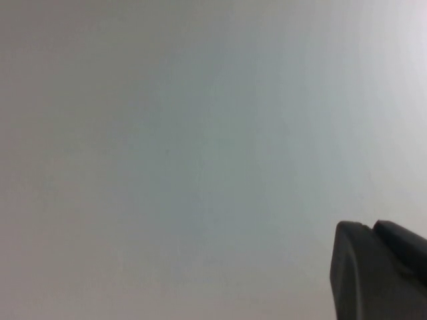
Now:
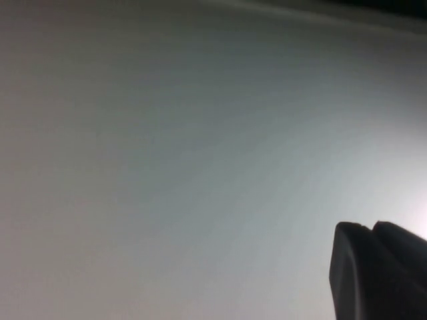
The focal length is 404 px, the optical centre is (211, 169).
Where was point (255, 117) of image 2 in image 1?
out of view
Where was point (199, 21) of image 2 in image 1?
out of view
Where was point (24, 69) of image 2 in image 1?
out of view
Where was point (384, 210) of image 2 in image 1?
out of view
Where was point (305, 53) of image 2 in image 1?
out of view
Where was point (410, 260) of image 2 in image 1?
on the gripper
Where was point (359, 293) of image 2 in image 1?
on the gripper
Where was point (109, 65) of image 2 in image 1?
out of view
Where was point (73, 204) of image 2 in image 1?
out of view
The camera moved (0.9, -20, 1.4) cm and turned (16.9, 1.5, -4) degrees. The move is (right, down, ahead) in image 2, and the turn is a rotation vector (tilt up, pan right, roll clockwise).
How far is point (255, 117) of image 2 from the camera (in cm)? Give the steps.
In image 1: out of view, so can't triangulate
Depth by eye ≈ 62.9 cm
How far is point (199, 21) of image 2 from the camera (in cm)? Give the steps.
In image 1: out of view, so can't triangulate
Depth by eye ≈ 77.8 cm
